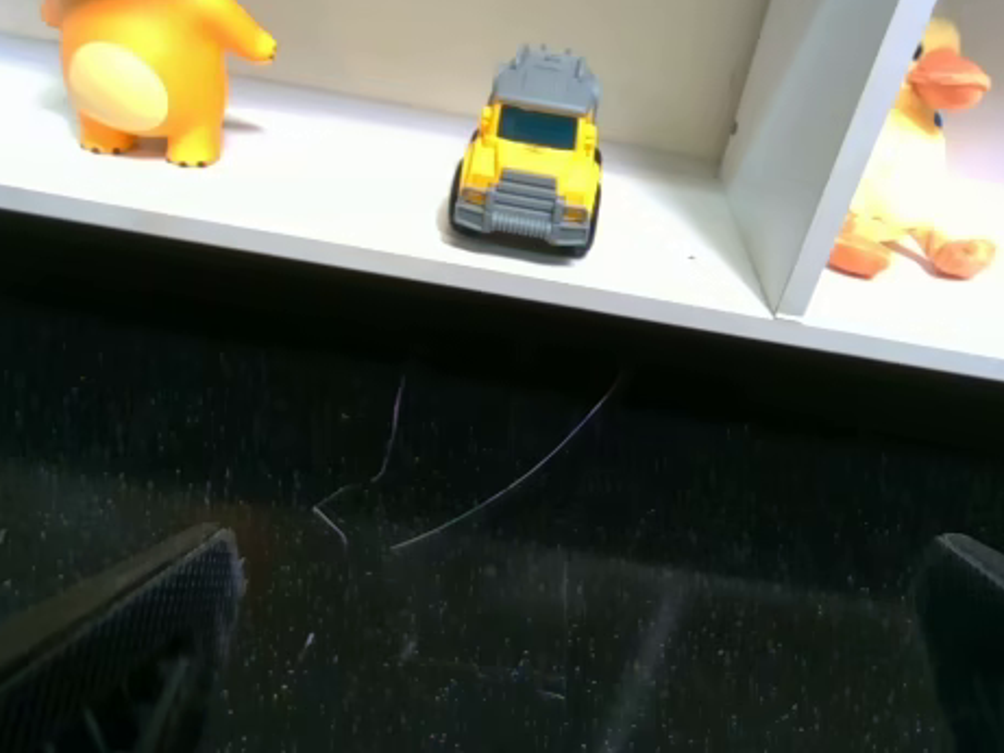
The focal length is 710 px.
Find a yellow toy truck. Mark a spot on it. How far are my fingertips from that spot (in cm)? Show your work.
Where the fingertips would meet: pixel (537, 624), depth ≈ 9.6 cm
Yellow toy truck: pixel (523, 194), depth ≈ 28.2 cm
Ahead = object depth − fingertip depth = 28.2 − 9.6 = 18.6 cm
Right of the fingertips ≈ -0.5 cm
Down from the fingertips ≈ -10.3 cm
Total distance = √(ahead² + right² + down²) = √(18.6² + (-0.5)² + (-10.3)²) = 21.3 cm
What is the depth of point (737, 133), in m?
0.398
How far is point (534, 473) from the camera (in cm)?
33.4
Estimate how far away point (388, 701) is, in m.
0.232
